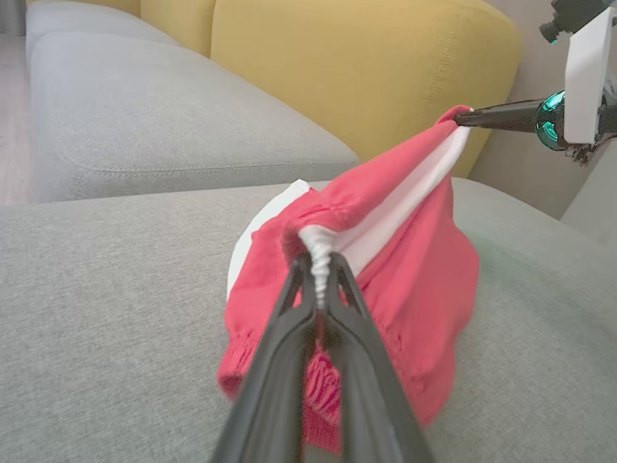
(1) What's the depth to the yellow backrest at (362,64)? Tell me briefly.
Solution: That's 767 mm.
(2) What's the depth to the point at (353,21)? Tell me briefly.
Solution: That's 780 mm.
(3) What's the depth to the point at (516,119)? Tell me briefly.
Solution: That's 298 mm.
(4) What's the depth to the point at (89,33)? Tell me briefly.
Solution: That's 1114 mm.
